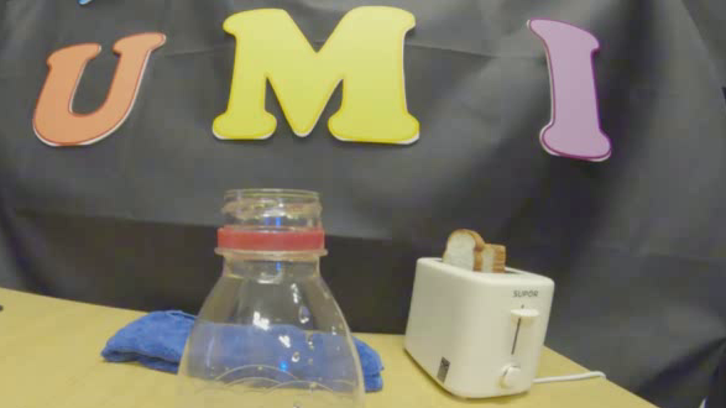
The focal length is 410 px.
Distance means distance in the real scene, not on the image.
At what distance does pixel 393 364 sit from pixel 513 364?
18.9 cm

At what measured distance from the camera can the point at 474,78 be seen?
25.69 inches

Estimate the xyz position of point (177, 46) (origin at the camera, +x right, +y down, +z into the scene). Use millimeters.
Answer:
(-383, -417, 756)

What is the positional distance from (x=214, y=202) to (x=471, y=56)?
560mm

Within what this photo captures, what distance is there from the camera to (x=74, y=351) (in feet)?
1.25

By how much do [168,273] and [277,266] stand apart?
0.68m

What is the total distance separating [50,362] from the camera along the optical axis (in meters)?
0.33

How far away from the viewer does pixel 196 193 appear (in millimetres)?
693

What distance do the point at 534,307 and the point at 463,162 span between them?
0.31 m

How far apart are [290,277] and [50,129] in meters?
1.00

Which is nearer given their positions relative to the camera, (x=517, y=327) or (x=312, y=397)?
(x=312, y=397)

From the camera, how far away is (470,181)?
642mm

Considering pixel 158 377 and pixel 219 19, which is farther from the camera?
pixel 219 19

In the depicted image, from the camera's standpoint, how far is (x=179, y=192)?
69.5cm

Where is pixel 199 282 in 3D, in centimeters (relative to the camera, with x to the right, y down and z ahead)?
(-29.7, 16.1, 67.3)

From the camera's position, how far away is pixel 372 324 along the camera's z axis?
68.1 centimetres

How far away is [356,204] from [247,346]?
1.885 feet

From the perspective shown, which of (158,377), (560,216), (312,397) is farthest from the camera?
(560,216)

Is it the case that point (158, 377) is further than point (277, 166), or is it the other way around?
point (277, 166)

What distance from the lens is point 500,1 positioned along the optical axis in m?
0.68

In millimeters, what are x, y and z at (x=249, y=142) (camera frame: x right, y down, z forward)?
(-202, -130, 701)

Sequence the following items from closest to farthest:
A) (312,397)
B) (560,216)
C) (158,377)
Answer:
(312,397)
(158,377)
(560,216)

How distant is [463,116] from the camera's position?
650 millimetres
